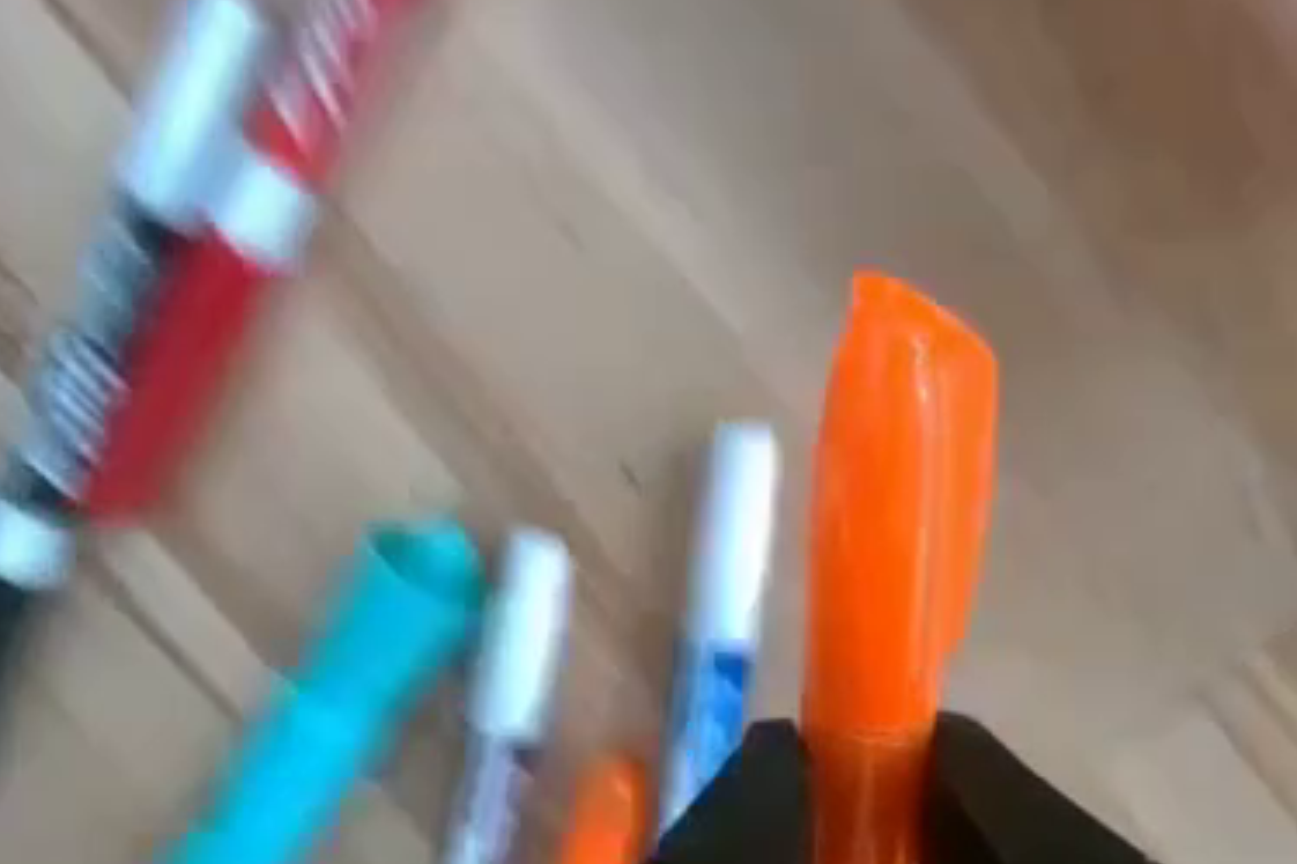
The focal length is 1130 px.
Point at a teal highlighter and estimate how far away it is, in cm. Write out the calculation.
Pixel: (407, 608)
Endpoints: (241, 744), (340, 807)
Size in the image = sqrt((340 - 241)^2 + (807 - 744)^2) = 117 px
True size ≈ 1.7 cm
Depth = focal length * true size / size in the image = 1130 * 1.7 / 117 = 16.4 cm
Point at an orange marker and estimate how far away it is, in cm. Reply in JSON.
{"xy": [906, 418], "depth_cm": 8.8}
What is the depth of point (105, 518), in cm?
16.8
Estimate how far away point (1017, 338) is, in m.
0.151
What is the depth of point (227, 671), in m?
0.178
